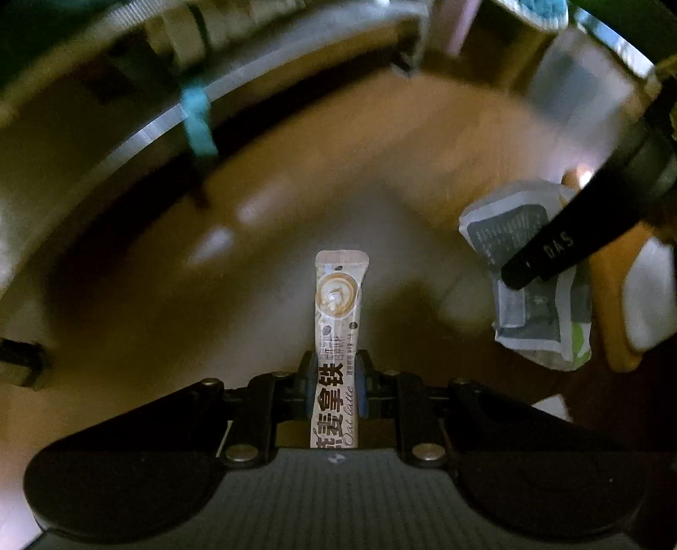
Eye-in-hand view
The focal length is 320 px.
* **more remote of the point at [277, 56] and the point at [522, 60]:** the point at [522, 60]
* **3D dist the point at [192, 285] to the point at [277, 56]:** 0.20 meters
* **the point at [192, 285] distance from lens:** 0.25 meters
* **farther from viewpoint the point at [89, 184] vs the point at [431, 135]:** the point at [431, 135]
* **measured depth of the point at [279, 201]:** 0.28 meters
